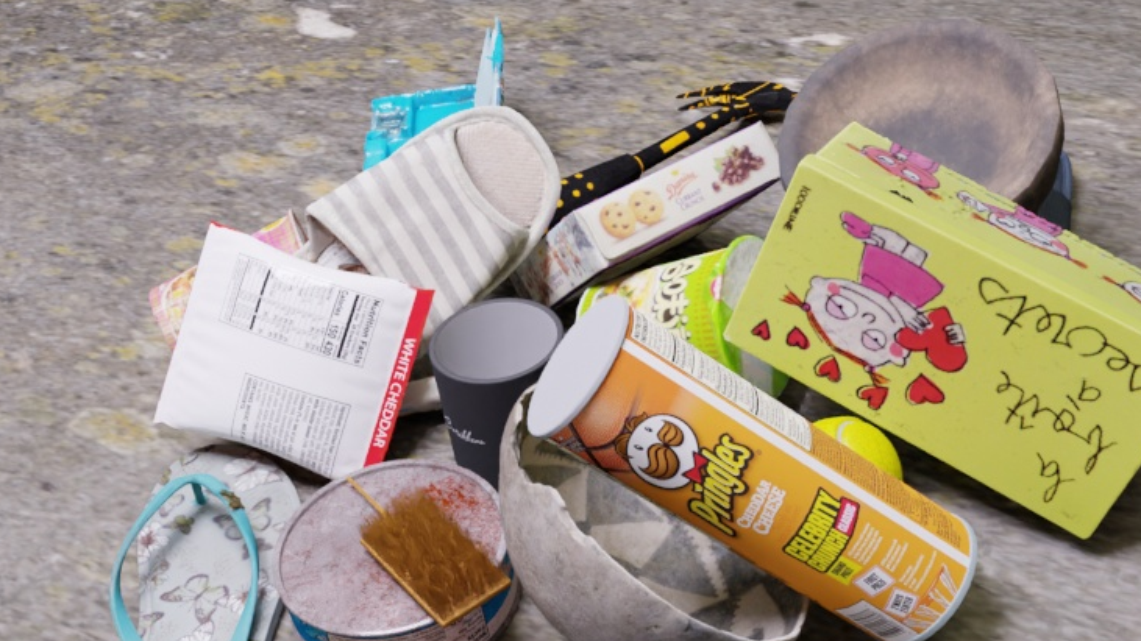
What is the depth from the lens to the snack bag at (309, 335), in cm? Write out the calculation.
Opposite edges: (179, 321), (404, 392)
Real size across the line of sight ~ 14.2 cm
Size in pixels = sqrt((404 - 179)**2 + (392 - 321)**2) = 236 px
Focal length ~ 1430 px
Distance from the camera = focal length * real size / size in pixels = 1430 * 14.2 / 236 = 86.0 cm
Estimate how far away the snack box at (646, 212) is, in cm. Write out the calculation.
Opposite edges: (513, 283), (776, 150)
Real size across the line of sight ~ 19.1 cm
Size in pixels = sqrt((776 - 513)**2 + (283 - 150)**2) = 295 px
Distance from the camera = focal length * real size / size in pixels = 1430 * 19.1 / 295 = 92.6 cm
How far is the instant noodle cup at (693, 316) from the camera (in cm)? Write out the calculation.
Opposite edges: (579, 298), (788, 380)
Real size across the line of sight ~ 13.5 cm
Size in pixels = sqrt((788 - 579)**2 + (380 - 298)**2) = 225 px
Distance from the camera = focal length * real size / size in pixels = 1430 * 13.5 / 225 = 85.8 cm
